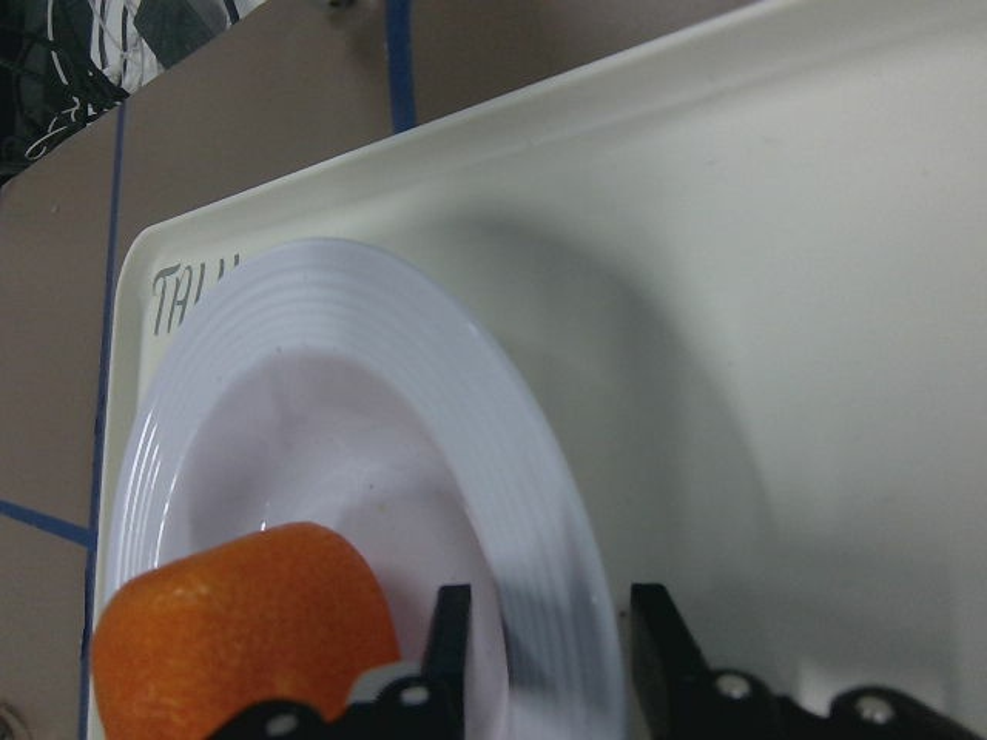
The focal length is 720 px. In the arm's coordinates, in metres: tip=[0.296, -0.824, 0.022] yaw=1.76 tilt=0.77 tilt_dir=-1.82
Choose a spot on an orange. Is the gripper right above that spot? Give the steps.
Orange: at (269, 615)
Spot straight below the gripper: (549, 628)
Error right in the picture ~ -0.043 m
Error up in the picture ~ 0.004 m
Picture right, in the arm's axes = (cos(yaw), sin(yaw)) = (cos(1.76), sin(1.76)) = (-0.188, 0.982)
Picture up, in the arm's axes = (-sin(yaw), cos(yaw)) = (-0.982, -0.188)
Move = error right * picture right + error up * picture up = -0.043 * (-0.188, 0.982) + 0.004 * (-0.982, -0.188) = (0.004, -0.043) m
Target = tip + move = (0.296, -0.824) + (0.004, -0.043) = (0.300, -0.867) m
Distance to move = sqrt(0.004**2 + (-0.043)**2) = 0.043 m
Lined up (within 0.02 m)? 0.043 >= 0.02, so no
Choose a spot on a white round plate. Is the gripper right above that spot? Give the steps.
White round plate: at (327, 392)
Spot straight below the gripper: (549, 628)
Error right in the picture ~ -0.068 m
Error up in the picture ~ 0.060 m
Picture right, in the arm's axes = (cos(yaw), sin(yaw)) = (cos(1.76), sin(1.76)) = (-0.188, 0.982)
Picture up, in the arm's axes = (-sin(yaw), cos(yaw)) = (-0.982, -0.188)
Move = error right * picture right + error up * picture up = -0.068 * (-0.188, 0.982) + 0.060 * (-0.982, -0.188) = (-0.046, -0.078) m
Target = tip + move = (0.296, -0.824) + (-0.046, -0.078) = (0.250, -0.902) m
Distance to move = sqrt((-0.046)**2 + (-0.078)**2) = 0.091 m
Lined up (within 0.02 m)? 0.091 >= 0.02, so no
